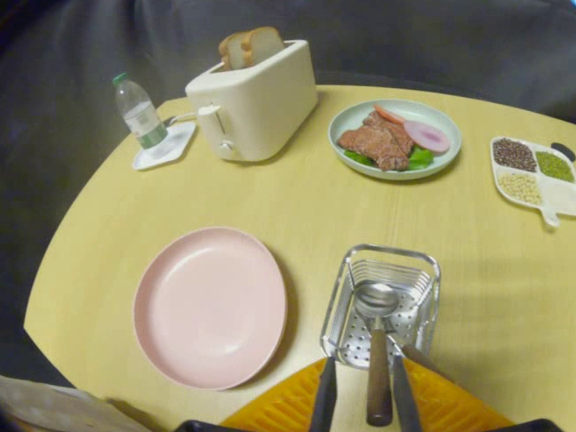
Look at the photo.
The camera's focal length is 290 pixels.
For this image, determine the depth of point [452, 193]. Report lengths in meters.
0.354
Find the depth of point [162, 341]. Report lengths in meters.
0.312
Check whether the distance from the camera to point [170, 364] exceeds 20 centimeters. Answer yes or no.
yes
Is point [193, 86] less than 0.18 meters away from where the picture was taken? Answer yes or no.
no
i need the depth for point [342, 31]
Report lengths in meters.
0.542
